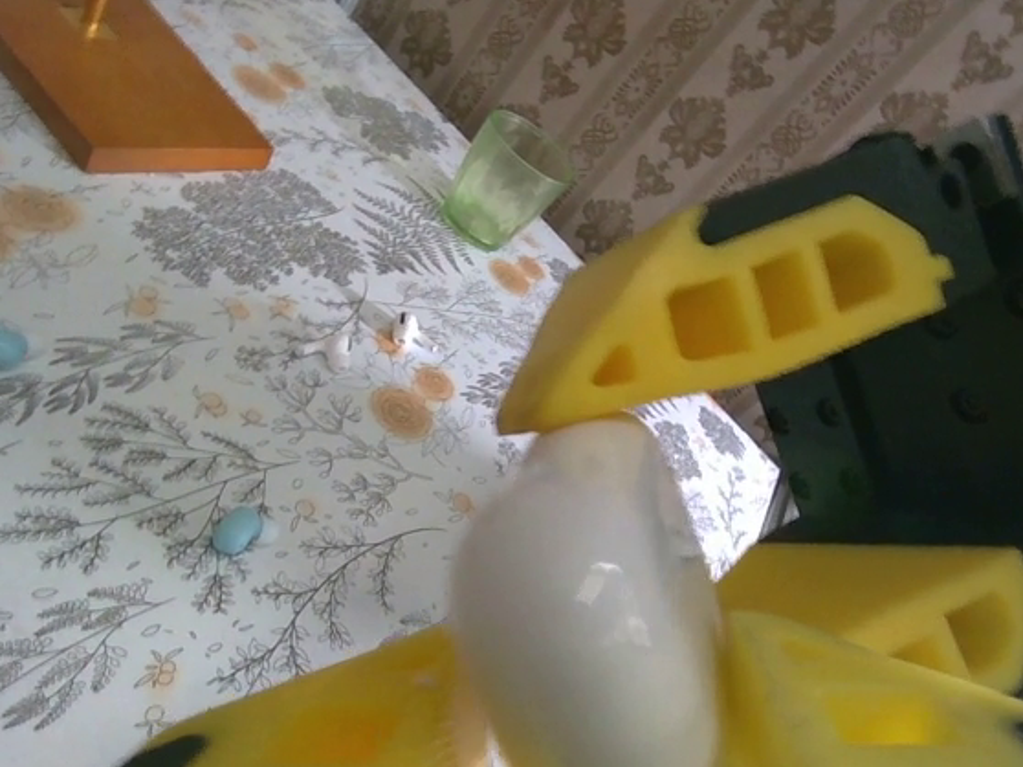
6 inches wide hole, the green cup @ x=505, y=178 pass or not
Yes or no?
Yes

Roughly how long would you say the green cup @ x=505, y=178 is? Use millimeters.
113 millimeters

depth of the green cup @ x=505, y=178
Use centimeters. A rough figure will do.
56 centimeters

